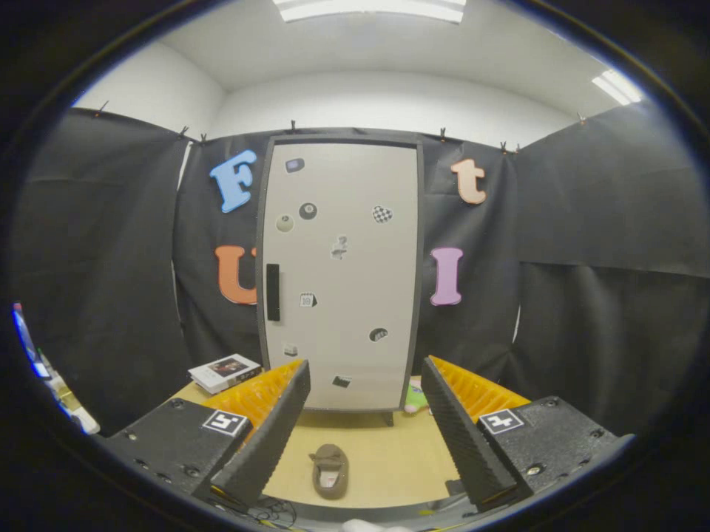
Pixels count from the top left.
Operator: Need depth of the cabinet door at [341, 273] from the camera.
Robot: 21.3 inches.
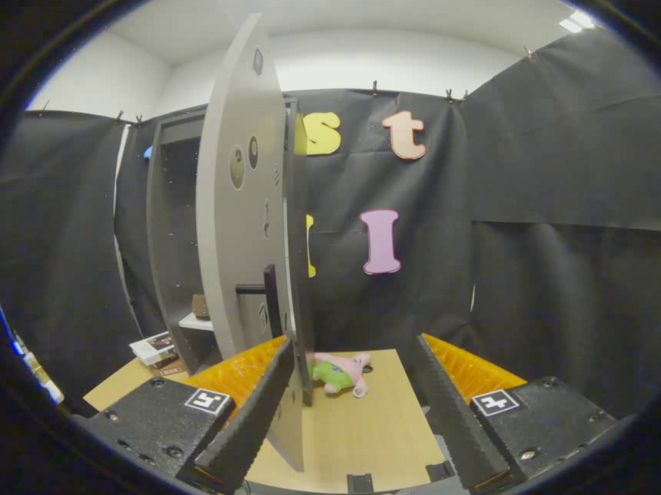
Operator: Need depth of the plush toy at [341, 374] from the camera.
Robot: 29.0 inches.
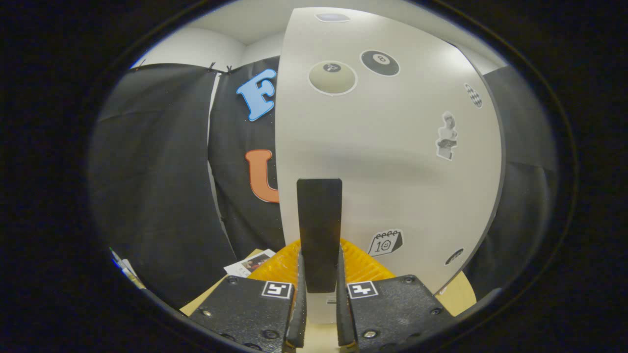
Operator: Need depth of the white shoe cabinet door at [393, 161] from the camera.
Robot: 5.7 inches.
